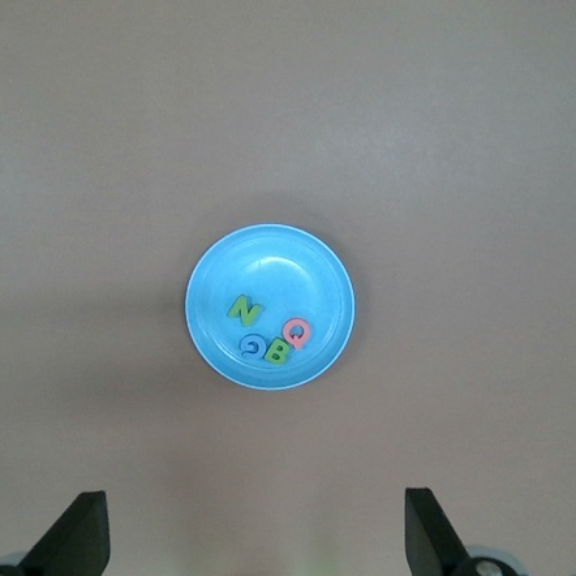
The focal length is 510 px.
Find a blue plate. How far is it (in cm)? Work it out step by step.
Pixel: (267, 261)
Edge pixels: (211, 248), (329, 367)
Size in the image = sqrt((329 - 211)^2 + (367 - 248)^2) = 168 px
Real size: about 19.8 cm
Distance from the camera = focal length * real size / size in the image = 510 * 19.8 / 168 = 60.1 cm
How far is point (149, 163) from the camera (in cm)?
58.3
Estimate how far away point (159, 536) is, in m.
0.682
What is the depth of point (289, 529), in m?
0.678
